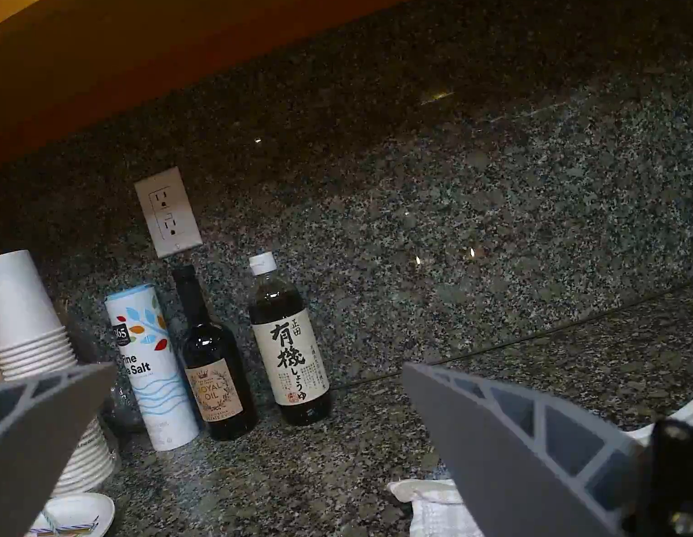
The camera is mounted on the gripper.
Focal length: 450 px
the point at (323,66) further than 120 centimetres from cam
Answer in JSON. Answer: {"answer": false}
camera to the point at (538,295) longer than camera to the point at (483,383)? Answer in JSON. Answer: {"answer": true}
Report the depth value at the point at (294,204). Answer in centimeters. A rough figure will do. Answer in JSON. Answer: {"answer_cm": 57}
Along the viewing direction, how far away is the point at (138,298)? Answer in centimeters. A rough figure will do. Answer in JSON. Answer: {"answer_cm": 52}
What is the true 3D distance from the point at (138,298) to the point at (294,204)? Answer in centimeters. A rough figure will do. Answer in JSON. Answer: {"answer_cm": 23}
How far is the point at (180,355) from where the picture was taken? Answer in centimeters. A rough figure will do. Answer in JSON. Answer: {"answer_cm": 52}
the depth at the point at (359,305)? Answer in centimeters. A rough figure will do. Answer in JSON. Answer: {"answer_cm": 59}
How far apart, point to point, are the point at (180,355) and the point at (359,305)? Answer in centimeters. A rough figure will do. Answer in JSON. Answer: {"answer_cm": 24}
